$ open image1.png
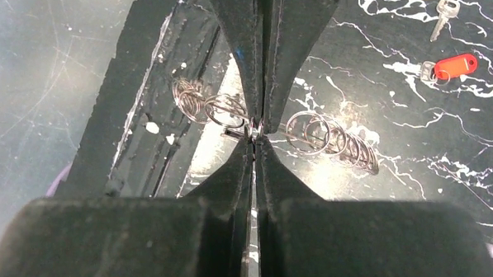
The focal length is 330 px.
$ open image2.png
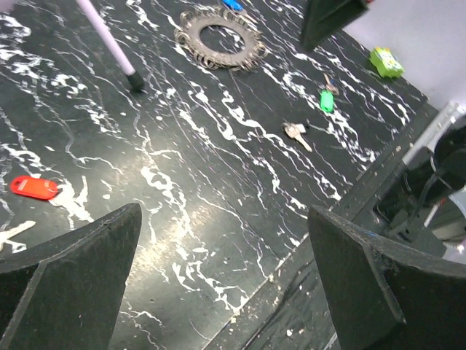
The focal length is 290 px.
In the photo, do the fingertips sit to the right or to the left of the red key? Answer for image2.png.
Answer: right
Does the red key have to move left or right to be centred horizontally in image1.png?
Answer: left
